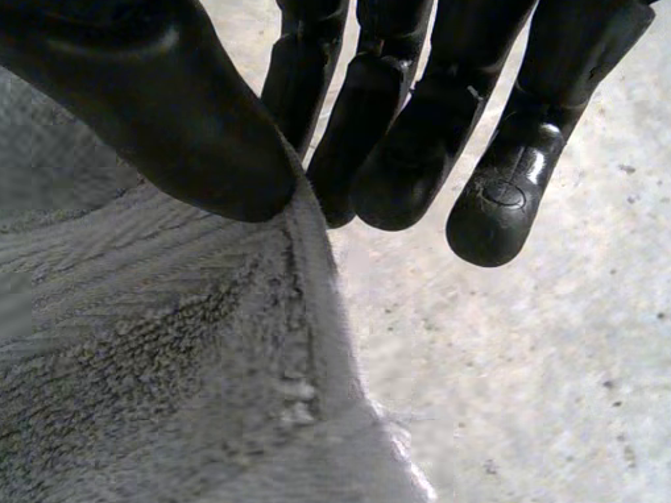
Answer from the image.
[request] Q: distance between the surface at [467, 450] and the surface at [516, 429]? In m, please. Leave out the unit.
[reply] 0.064
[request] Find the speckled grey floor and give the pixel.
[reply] [564, 418]
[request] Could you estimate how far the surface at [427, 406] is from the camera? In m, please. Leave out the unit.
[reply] 0.560
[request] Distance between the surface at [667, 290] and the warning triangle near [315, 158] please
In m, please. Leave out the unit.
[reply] No warning triangle in this image.
